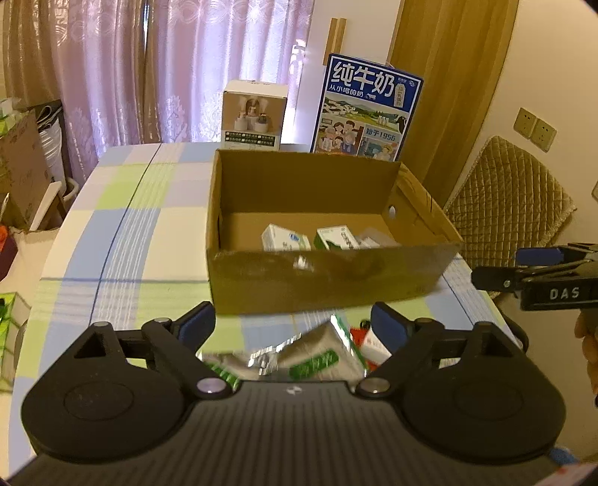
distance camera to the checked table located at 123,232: 16.6 inches
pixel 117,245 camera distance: 15.7 inches
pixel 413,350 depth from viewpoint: 3.0 inches
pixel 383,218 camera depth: 21.8 inches
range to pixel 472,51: 24.2 inches
